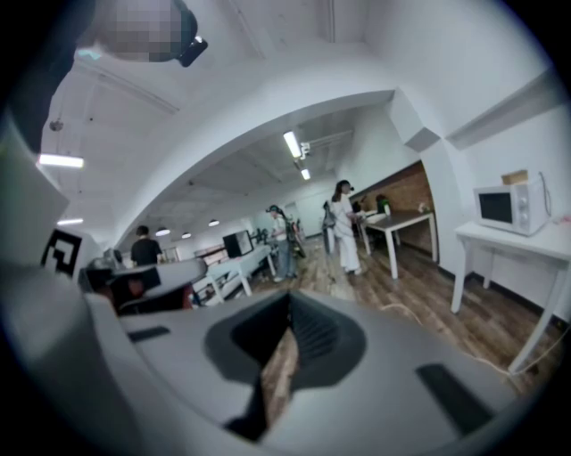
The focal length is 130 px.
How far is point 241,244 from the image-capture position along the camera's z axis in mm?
2526

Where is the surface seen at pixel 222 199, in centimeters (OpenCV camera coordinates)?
(-285.4, -105.1, 534.3)

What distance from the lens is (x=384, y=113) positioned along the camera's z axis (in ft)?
4.448

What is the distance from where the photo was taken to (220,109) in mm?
1191

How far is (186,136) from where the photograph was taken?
1331mm

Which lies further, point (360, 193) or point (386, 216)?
point (360, 193)

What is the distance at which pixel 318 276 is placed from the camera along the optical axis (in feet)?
7.914

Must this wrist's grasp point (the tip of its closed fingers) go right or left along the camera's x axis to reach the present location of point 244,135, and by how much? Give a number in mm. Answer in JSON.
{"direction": "left", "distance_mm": 464}

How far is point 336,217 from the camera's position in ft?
6.403

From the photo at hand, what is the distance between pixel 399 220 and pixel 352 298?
122.1cm

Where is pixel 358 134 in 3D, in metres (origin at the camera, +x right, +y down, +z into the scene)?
(1.541, -2.027, 2.468)

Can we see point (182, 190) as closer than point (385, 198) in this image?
No

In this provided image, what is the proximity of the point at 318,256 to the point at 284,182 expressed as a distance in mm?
3771

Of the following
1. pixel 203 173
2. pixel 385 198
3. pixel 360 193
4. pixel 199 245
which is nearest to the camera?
pixel 385 198

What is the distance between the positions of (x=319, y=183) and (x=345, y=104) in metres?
4.715

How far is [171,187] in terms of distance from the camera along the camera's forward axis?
1577 millimetres

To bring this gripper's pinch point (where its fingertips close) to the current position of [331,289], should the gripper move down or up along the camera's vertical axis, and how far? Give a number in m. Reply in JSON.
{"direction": "down", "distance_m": 0.928}

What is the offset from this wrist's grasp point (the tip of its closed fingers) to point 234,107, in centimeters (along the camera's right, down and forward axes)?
(-61.1, -137.1, 104.8)

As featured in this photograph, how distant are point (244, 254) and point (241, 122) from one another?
2.160 m

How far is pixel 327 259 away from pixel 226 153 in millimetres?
2937

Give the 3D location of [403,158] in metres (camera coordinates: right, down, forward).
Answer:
(1.601, -0.918, 1.423)

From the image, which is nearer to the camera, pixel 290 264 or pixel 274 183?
pixel 290 264

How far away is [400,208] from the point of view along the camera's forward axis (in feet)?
6.897

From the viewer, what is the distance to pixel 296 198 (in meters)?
5.816

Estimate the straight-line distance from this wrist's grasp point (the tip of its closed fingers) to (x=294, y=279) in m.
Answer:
2.728

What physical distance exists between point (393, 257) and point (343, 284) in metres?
0.808

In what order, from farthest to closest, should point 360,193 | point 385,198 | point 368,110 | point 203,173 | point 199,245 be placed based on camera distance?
point 199,245, point 360,193, point 203,173, point 385,198, point 368,110
